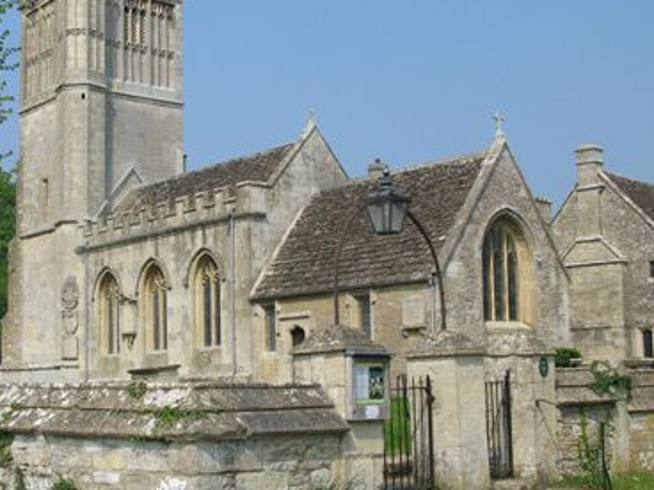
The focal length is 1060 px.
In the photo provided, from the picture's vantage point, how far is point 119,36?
135 ft

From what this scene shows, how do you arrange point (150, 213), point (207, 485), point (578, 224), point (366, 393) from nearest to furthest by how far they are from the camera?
point (207, 485), point (366, 393), point (150, 213), point (578, 224)

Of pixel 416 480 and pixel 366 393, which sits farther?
pixel 416 480

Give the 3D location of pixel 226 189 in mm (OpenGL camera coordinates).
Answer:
(-3019, 1681, -31720)

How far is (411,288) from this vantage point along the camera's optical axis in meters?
26.5

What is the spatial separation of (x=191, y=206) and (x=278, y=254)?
12.0ft

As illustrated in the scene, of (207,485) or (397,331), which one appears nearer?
(207,485)

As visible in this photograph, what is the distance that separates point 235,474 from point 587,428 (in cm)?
702

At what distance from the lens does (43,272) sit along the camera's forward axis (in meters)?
40.0

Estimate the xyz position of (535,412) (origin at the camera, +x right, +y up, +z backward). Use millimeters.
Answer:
(2578, -2086, -13373)

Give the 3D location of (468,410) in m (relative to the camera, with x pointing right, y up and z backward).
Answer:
(1.58, -1.87, -12.08)

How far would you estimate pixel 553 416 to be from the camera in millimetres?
13661

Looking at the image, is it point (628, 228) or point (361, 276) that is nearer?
point (361, 276)

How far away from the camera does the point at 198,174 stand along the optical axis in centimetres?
3674

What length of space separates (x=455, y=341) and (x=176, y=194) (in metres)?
26.0

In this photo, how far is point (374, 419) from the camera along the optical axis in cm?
993

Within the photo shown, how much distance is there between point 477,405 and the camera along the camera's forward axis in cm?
1217

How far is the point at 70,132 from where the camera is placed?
39.2 meters

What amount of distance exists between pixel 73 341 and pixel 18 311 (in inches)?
195

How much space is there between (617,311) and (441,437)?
27.7 metres

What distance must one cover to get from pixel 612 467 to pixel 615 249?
84.0ft

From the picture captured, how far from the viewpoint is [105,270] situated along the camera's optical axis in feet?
120

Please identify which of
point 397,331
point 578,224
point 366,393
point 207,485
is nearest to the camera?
point 207,485
